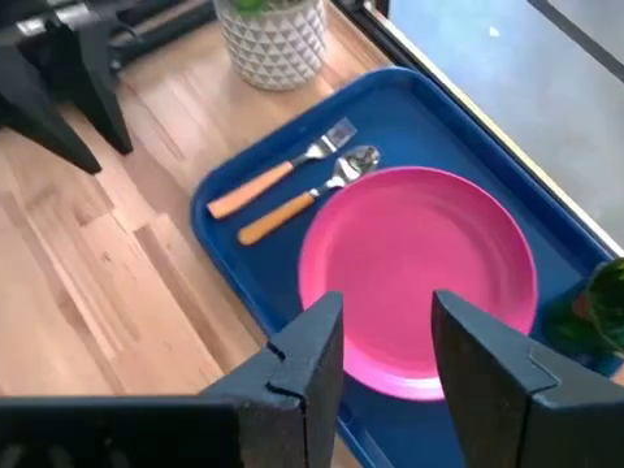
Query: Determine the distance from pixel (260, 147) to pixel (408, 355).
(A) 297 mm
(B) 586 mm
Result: (A)
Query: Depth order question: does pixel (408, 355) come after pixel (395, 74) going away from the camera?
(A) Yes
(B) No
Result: (B)
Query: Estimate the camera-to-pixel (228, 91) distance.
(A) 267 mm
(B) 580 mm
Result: (B)
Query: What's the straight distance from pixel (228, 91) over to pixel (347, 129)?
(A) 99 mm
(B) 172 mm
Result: (B)
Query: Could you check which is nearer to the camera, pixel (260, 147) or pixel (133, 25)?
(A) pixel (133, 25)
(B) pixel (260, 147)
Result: (B)
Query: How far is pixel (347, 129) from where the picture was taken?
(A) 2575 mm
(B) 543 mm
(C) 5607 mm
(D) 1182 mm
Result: (B)
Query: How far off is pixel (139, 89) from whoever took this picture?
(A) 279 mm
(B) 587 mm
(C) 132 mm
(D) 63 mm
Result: (B)
